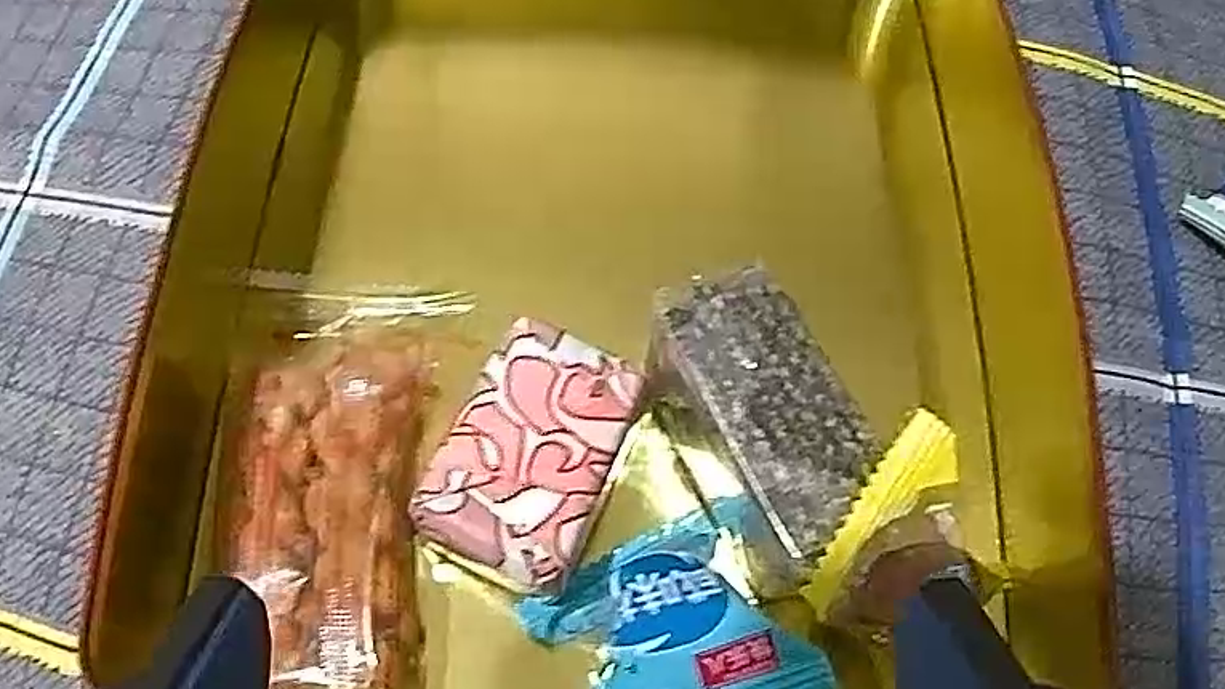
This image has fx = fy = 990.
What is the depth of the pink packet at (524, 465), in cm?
19.3
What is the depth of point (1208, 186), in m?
0.26
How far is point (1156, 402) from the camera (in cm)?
22.1
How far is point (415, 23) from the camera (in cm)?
26.7
